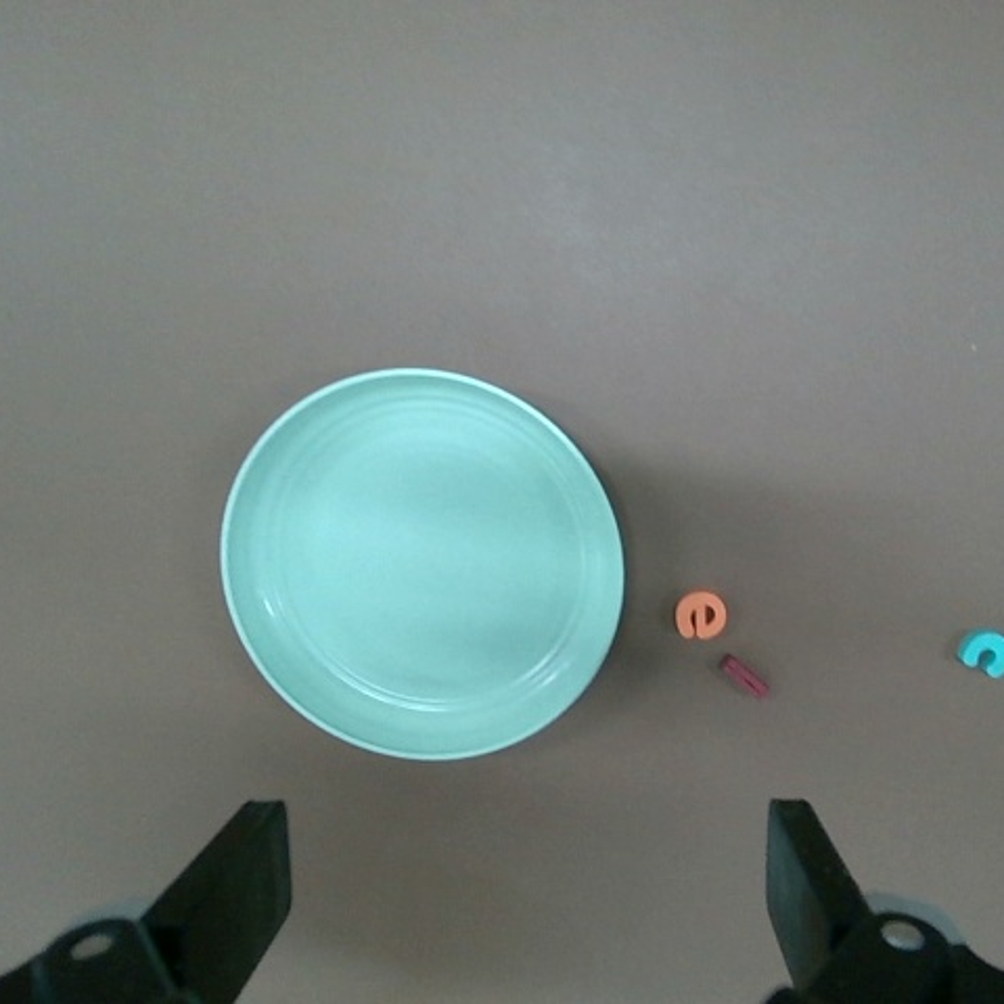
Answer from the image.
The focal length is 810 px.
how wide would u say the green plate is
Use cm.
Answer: Width-wise, the green plate comes in at 19.6 centimetres.
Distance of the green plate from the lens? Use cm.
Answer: The distance from the camera to the green plate comes out to 41.3 centimetres.
